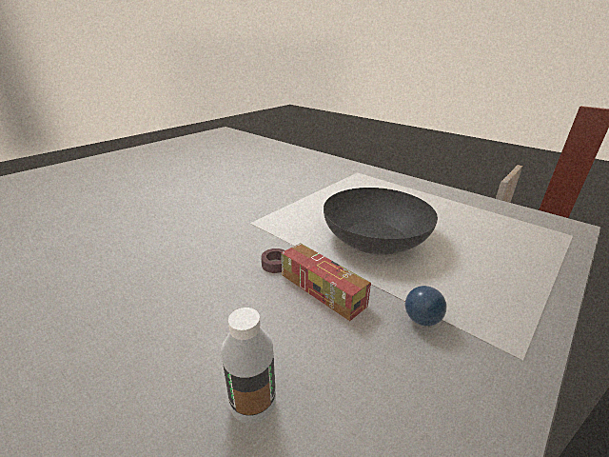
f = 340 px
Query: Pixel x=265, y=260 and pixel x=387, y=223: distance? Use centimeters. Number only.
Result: 30
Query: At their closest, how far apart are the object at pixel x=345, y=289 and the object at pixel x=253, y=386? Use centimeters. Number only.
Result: 15
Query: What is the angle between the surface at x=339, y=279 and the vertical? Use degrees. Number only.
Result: 90
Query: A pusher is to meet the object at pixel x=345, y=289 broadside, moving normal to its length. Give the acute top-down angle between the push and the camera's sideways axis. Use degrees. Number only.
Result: 45
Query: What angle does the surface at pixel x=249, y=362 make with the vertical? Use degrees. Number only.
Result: 27
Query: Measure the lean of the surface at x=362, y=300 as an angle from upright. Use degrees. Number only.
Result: 0
